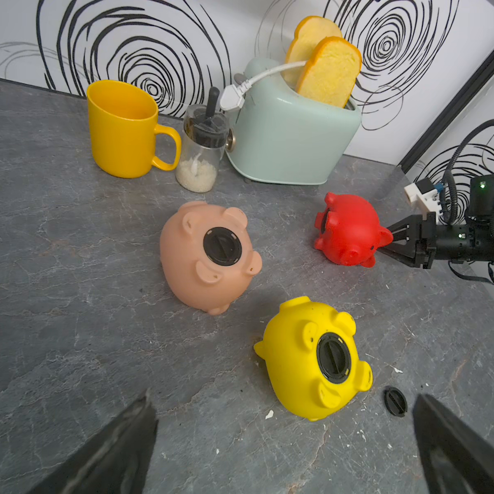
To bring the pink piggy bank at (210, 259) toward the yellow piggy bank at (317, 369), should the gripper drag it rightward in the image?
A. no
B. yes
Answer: B. yes
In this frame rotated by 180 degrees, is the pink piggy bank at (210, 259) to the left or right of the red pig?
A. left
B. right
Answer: B. right
